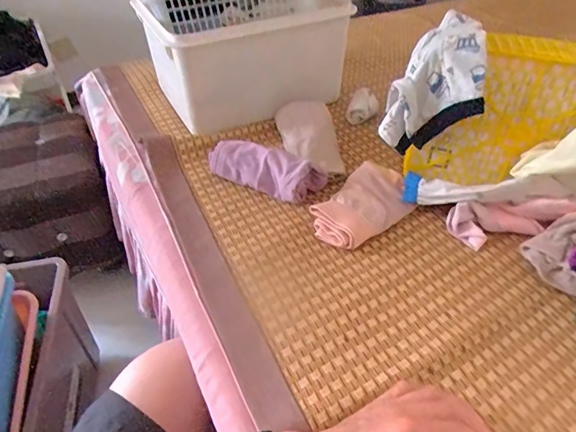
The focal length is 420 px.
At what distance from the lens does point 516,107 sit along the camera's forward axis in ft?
1.76

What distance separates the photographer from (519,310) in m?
0.49

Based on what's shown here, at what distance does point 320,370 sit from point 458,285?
0.20m

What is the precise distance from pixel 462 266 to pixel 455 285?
0.119 ft

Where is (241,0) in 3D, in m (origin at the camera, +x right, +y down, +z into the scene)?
(-0.073, -0.341, 0.665)

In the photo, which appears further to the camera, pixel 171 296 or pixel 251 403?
pixel 171 296

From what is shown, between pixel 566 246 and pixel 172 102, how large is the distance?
68.6 centimetres

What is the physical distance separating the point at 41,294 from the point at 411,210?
2.542 feet

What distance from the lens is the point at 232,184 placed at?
2.214 feet

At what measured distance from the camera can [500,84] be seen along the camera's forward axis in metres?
0.53

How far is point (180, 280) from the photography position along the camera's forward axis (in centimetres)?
56.5

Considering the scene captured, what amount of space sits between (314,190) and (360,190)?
0.08 metres

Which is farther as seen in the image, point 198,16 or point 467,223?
point 198,16

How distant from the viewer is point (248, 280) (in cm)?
53.8

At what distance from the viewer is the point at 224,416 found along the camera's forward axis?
42.3 cm

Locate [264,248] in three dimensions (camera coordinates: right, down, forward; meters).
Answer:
(-0.032, 0.044, 0.569)

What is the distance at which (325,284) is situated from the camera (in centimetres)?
52.0

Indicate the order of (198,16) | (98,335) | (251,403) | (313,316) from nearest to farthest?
(251,403)
(313,316)
(198,16)
(98,335)

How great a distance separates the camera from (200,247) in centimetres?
59.4

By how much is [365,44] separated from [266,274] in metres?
0.84

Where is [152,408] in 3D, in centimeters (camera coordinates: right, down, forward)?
(-14.8, 21.1, 45.9)

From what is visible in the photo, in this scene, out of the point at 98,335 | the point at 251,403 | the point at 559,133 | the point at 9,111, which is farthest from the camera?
the point at 9,111

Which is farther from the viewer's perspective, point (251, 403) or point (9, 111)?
point (9, 111)
